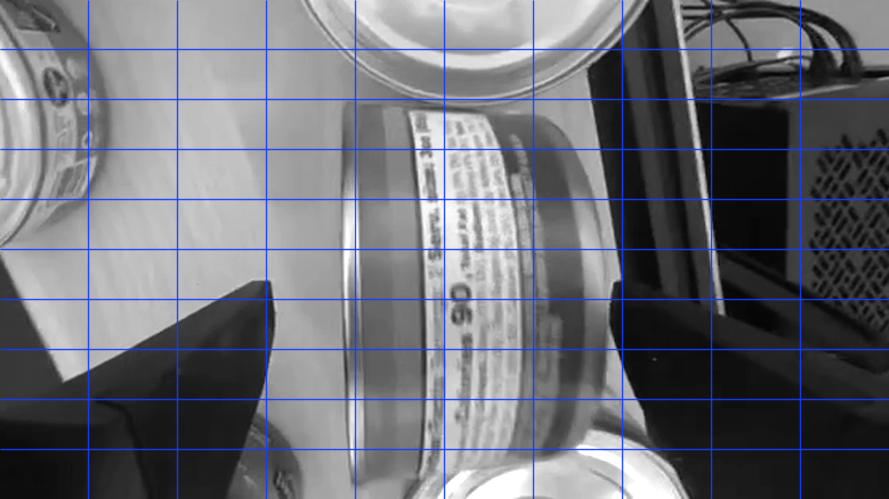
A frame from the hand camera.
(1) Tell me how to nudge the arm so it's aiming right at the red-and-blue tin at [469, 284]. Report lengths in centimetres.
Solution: 0.2cm right and 1.4cm up, roughly.
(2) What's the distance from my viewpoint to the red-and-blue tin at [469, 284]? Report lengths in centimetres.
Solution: I'd estimate 8.8cm.
